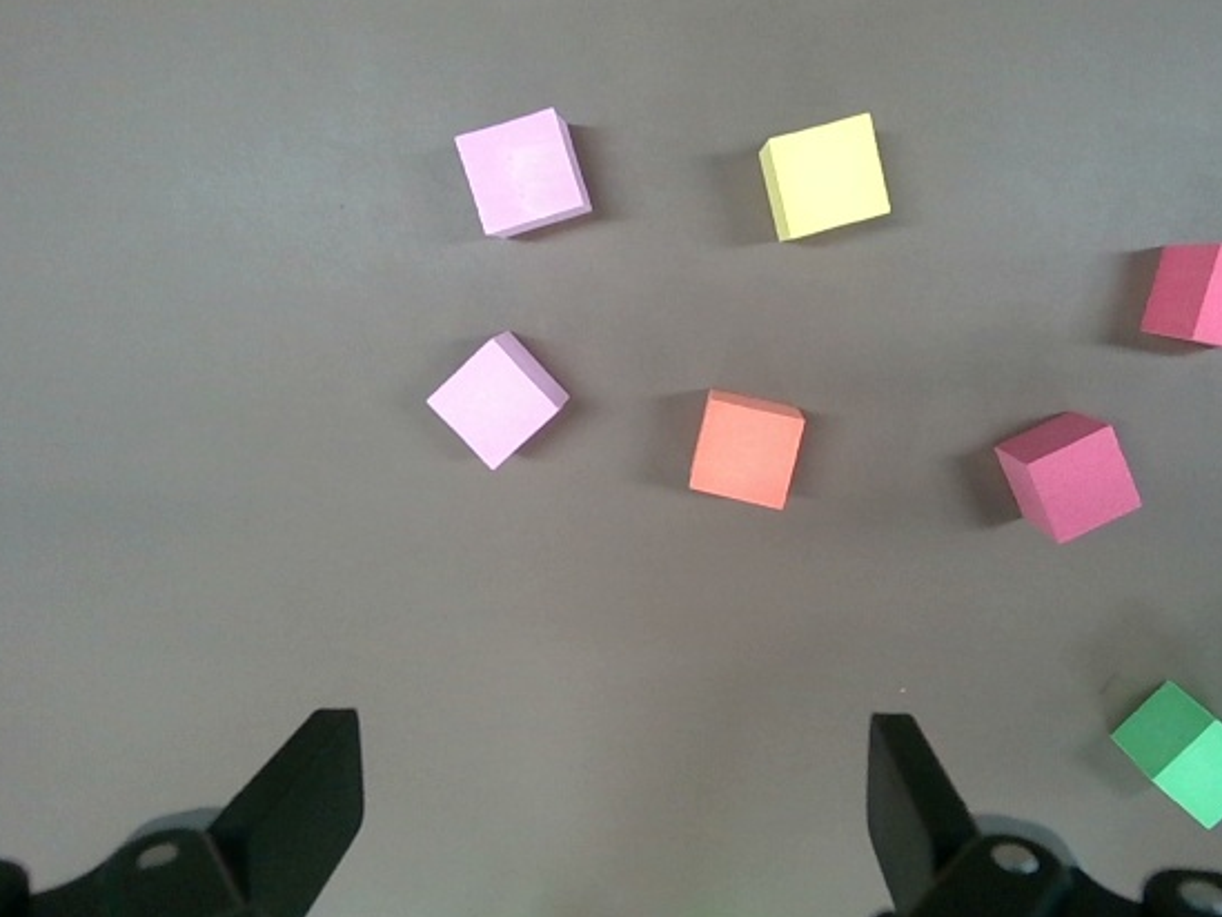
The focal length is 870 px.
* **required jaw opening for the orange block at (x=749, y=448):** 6.4 centimetres.
* **the orange block at (x=749, y=448) distance to camera:** 54.9 centimetres.
